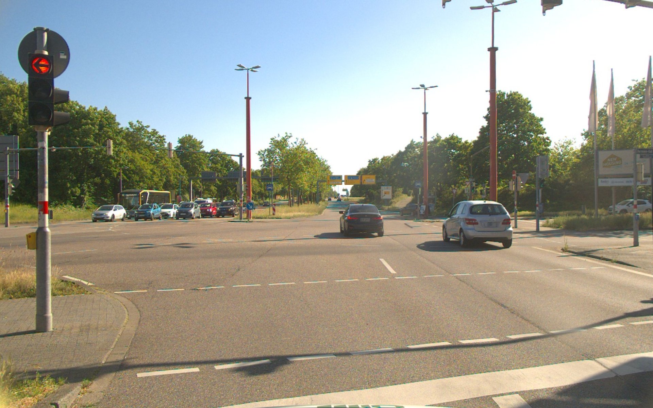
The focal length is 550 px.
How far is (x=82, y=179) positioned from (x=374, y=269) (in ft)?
206

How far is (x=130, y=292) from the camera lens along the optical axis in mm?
9623

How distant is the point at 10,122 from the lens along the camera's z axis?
7444cm

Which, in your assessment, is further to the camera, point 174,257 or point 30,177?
point 30,177

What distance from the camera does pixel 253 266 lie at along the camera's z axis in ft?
43.7

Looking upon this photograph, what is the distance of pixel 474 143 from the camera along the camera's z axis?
68237mm

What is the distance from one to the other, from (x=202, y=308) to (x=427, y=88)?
50542 mm

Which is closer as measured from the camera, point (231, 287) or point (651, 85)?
point (231, 287)

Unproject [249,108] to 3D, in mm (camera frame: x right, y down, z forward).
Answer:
(-7174, -7655, 47931)

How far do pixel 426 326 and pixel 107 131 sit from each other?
210ft

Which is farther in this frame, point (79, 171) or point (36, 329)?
point (79, 171)

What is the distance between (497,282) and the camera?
10942mm

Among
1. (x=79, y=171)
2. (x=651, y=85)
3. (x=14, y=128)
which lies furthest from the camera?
(x=14, y=128)

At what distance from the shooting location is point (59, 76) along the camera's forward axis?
6.70 meters

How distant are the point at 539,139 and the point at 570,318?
211 ft

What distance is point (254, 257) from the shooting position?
15440 mm

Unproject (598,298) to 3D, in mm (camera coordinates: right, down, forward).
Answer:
(4477, 1567, 9210)

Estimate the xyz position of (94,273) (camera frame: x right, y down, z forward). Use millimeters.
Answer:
(-5165, 1515, 11925)

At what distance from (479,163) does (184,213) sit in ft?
113

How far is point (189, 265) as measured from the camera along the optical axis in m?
13.7

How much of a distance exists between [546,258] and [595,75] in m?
24.2

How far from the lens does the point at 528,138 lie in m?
63.8

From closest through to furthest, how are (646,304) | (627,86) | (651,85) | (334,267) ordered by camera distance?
(646,304)
(334,267)
(651,85)
(627,86)
